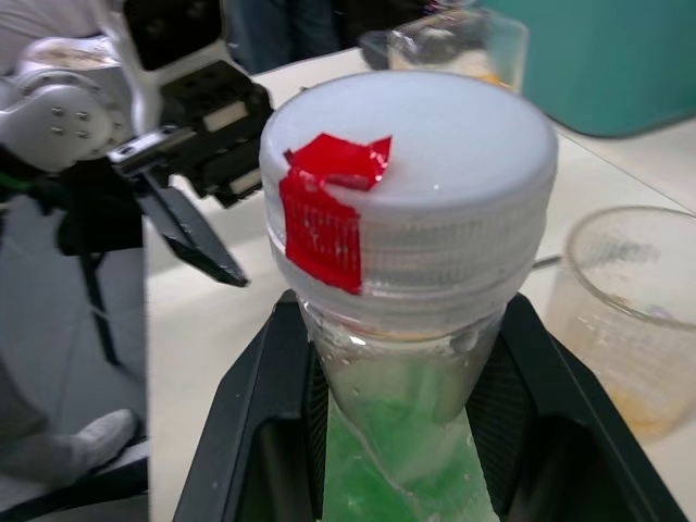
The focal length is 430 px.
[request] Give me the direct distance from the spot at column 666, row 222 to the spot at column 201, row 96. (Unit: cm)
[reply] 20.9 centimeters
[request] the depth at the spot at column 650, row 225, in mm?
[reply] 186 millimeters
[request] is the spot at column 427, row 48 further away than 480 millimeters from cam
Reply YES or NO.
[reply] NO
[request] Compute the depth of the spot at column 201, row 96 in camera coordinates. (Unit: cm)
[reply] 18.2 centimeters
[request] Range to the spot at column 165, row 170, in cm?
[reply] 17.9 centimeters
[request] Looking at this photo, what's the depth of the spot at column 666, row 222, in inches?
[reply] 7.2 inches
